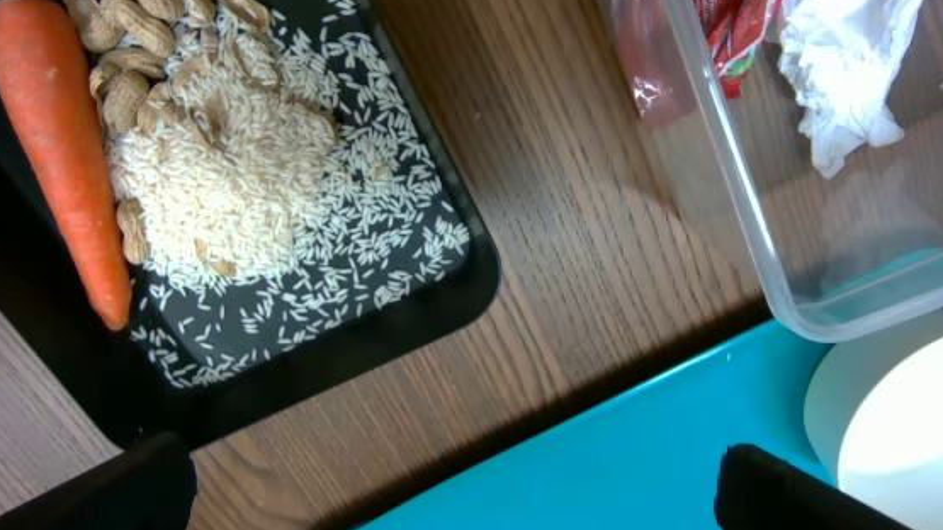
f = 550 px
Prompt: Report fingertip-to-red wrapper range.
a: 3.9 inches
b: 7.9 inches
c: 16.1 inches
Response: b

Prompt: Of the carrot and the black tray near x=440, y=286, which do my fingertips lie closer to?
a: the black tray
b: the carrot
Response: a

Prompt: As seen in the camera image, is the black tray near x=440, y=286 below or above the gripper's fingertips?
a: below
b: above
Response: b

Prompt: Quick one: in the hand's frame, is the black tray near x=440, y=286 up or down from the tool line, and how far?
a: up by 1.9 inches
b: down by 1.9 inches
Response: b

